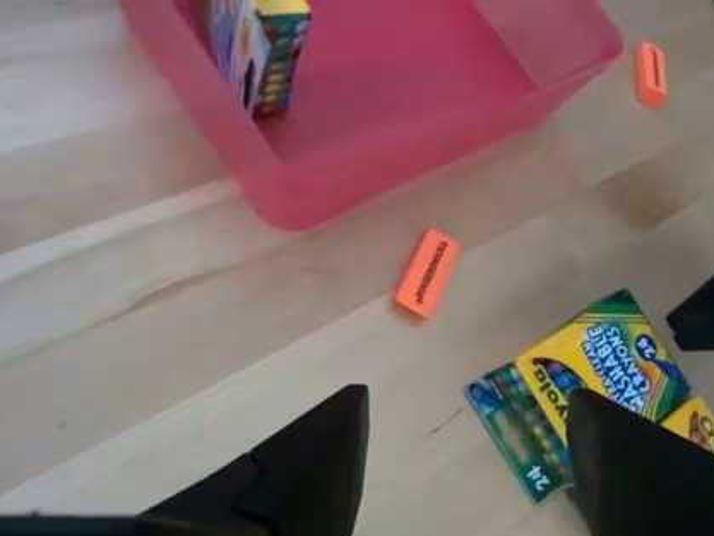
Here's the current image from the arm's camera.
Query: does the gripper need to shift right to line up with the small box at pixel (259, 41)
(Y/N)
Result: N
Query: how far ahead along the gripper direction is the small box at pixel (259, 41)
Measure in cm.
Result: 18.4 centimeters
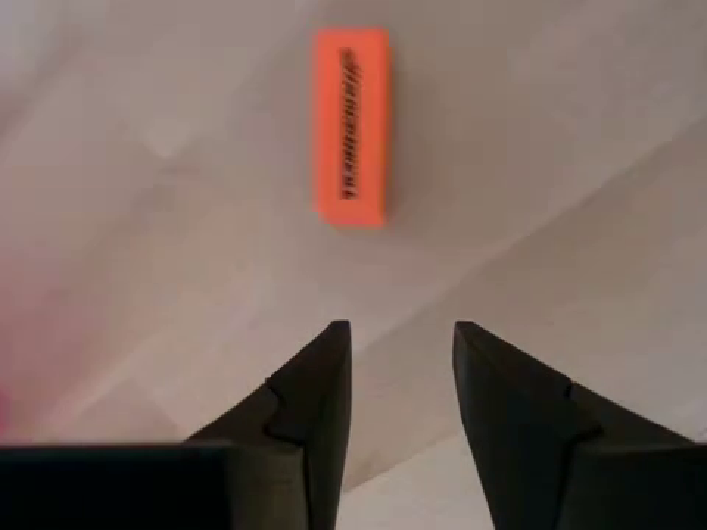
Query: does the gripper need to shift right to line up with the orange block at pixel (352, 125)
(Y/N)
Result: N
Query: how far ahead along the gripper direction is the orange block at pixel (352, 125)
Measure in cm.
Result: 5.4 centimeters
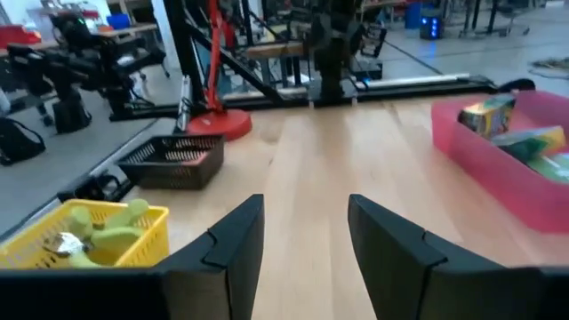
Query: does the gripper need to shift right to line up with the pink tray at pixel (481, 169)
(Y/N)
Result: Y
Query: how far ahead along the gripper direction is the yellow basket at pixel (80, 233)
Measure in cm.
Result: 17.7 centimeters
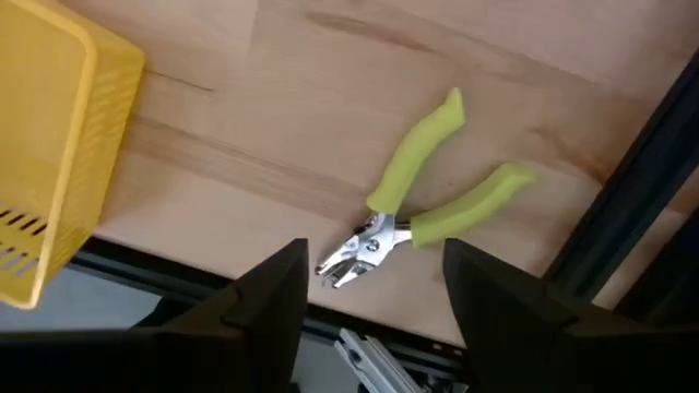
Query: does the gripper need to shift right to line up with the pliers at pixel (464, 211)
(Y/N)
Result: Y
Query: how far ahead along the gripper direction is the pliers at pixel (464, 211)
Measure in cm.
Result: 7.6 centimeters
